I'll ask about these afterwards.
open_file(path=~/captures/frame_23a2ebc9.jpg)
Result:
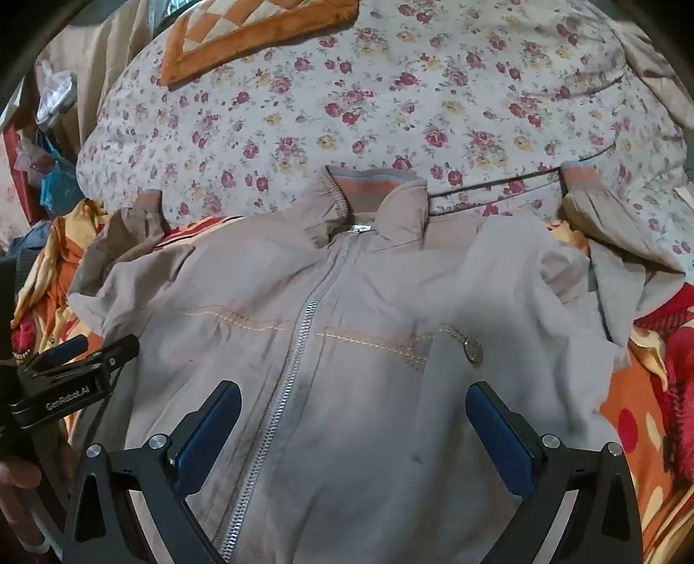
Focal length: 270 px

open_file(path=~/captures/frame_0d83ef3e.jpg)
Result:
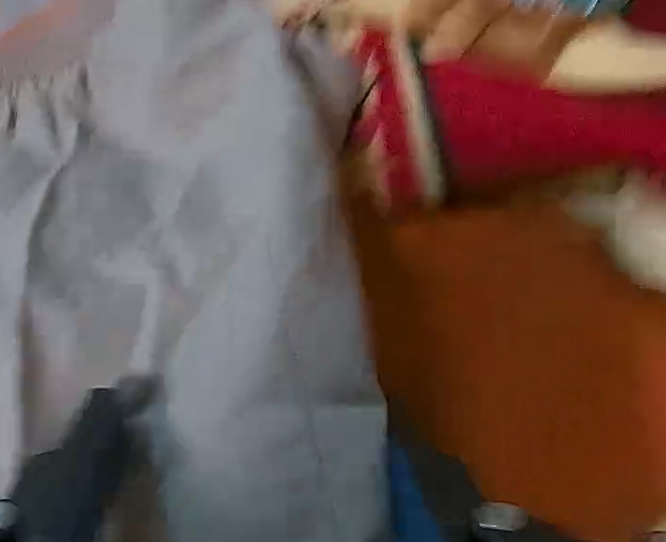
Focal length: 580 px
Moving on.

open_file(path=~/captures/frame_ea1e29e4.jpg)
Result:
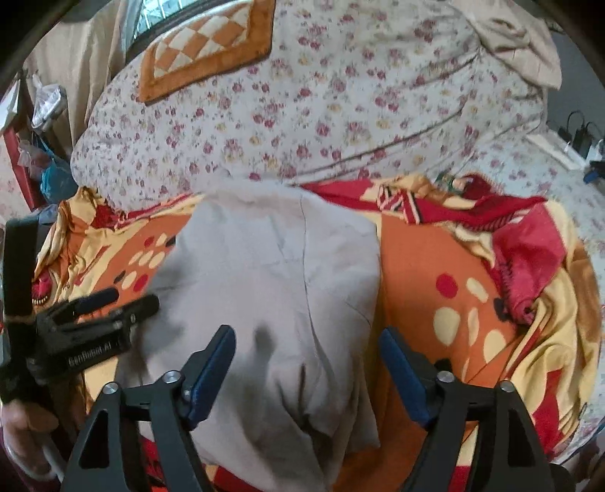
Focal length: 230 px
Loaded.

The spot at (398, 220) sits 12.5in from the camera.
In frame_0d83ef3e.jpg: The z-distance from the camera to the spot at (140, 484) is 4.0in.
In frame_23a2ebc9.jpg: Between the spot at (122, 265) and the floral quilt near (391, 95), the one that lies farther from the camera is the floral quilt near (391, 95).
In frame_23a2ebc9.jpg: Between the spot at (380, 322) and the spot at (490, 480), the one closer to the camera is the spot at (490, 480).
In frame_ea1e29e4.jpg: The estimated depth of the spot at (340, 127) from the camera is 15.5in.
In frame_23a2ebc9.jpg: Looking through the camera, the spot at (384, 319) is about 7.5in away.
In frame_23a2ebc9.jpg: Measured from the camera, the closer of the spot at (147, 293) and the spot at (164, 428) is the spot at (164, 428).
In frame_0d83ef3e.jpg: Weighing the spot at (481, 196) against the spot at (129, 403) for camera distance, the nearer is the spot at (129, 403).
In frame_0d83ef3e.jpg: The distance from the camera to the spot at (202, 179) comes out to 5.7in.
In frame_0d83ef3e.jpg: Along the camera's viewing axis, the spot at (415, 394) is 5.9in out.
